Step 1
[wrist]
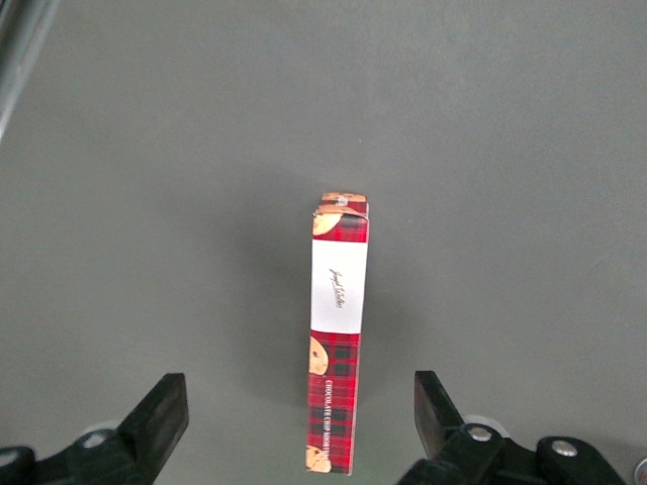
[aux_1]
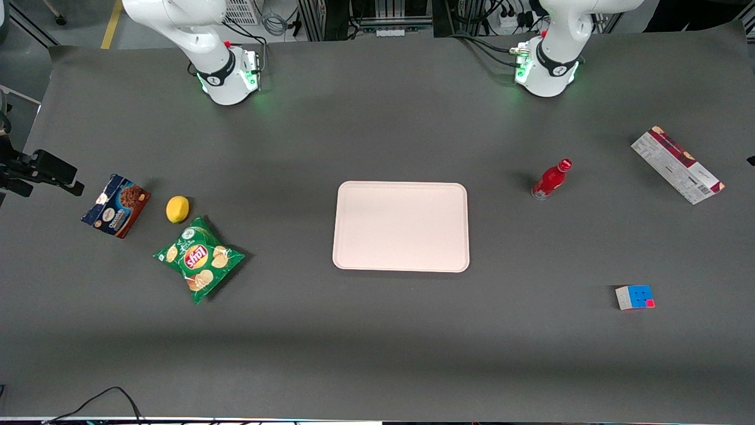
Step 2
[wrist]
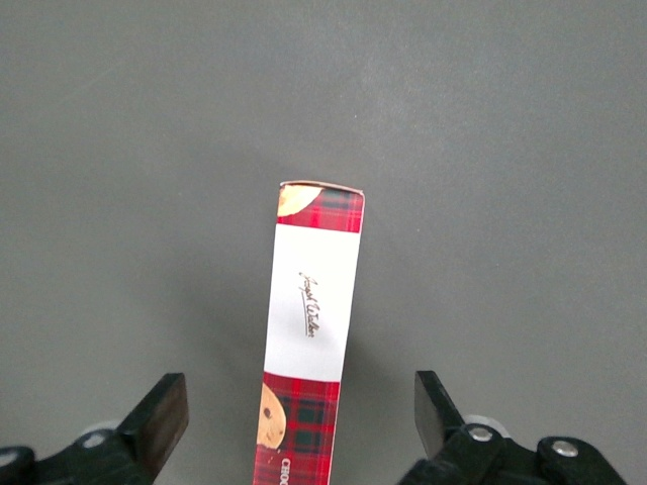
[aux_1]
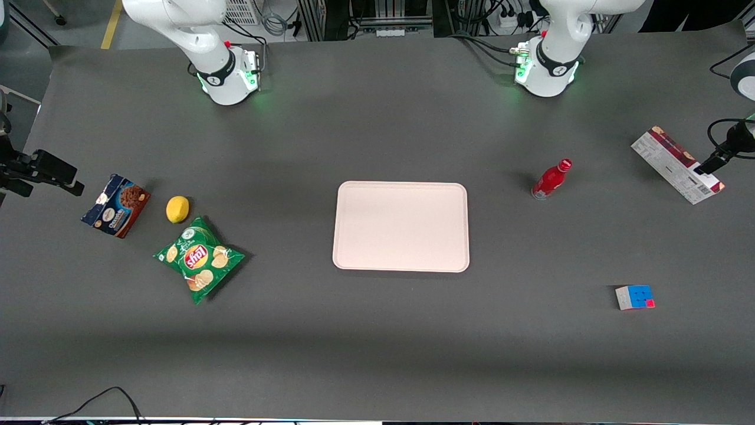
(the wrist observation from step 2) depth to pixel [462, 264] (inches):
10.4
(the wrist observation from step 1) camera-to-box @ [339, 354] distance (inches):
12.4
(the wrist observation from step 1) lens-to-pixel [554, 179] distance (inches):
13.4
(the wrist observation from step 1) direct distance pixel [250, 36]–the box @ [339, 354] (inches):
10.7
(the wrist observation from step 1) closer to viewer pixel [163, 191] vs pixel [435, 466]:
pixel [435, 466]
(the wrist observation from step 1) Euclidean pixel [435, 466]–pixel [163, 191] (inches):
13.9
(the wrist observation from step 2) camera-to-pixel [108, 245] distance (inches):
10.8
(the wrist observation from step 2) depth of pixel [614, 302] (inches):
10.3
